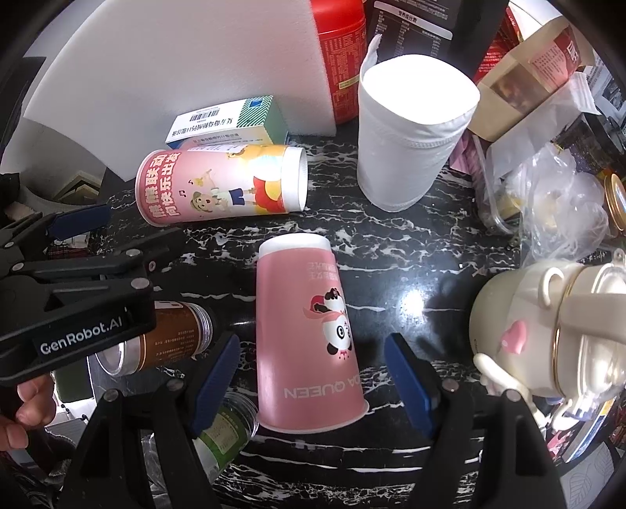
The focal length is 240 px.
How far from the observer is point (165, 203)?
195mm

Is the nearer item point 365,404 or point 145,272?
point 145,272

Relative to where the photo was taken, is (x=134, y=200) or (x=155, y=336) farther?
(x=134, y=200)

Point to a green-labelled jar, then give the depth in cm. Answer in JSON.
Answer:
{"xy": [223, 431], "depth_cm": 15.7}

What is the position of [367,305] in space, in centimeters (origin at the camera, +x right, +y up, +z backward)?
(5.3, -3.3, -22.0)

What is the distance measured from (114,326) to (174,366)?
23.1 centimetres

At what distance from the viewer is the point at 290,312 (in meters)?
0.158

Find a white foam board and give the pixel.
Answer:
(176, 59)

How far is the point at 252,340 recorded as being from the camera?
0.771ft

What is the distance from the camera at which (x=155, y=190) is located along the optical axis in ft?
0.613

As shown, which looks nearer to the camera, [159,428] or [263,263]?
[159,428]

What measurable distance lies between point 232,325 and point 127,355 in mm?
125

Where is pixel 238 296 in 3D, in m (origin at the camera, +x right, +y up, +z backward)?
(-0.077, -0.027, -0.243)

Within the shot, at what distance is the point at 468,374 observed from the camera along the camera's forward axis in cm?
19.2

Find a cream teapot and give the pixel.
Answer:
(548,329)

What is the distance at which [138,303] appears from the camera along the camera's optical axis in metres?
0.069

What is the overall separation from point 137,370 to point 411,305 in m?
0.245

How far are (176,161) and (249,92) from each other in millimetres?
96

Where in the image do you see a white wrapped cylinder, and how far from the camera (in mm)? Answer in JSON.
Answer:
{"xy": [411, 133], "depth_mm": 106}

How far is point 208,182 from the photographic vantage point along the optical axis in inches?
7.28

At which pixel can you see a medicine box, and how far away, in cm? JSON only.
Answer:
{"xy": [227, 125], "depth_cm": 18.6}

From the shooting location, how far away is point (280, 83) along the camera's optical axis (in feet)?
0.545

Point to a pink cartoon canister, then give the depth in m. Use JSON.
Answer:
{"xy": [223, 188], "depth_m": 0.187}
